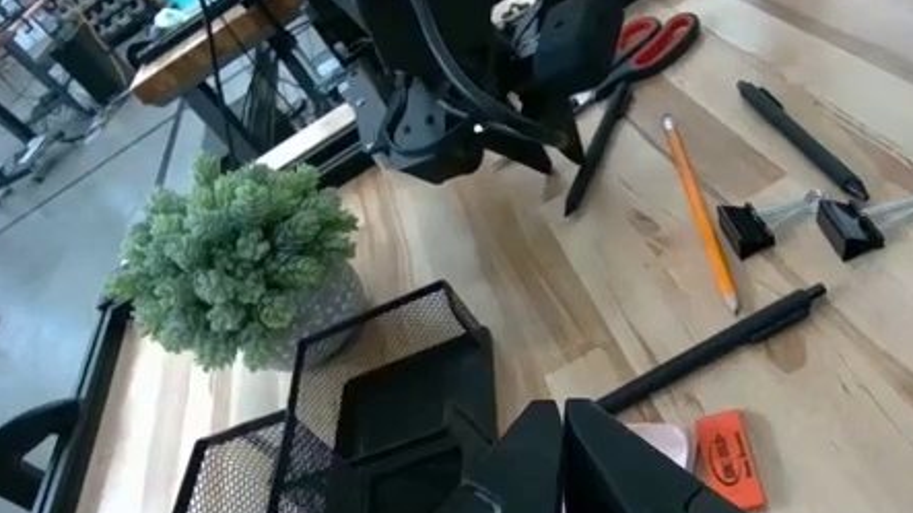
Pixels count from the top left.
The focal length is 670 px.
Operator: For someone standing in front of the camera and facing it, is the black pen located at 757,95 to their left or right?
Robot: Left
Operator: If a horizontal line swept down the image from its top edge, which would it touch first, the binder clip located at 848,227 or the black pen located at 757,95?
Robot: The black pen
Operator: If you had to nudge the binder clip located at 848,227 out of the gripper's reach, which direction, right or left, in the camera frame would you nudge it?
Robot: Right
